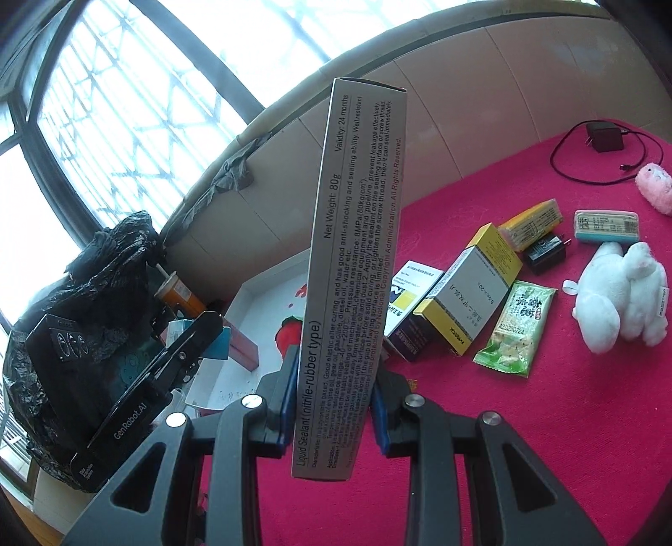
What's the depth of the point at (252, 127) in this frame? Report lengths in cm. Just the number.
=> 42.5
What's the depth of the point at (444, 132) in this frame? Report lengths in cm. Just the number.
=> 36.5
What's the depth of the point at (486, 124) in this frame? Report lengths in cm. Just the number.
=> 33.3
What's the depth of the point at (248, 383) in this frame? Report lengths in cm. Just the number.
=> 36.2
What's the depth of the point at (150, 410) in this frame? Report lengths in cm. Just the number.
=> 10.3
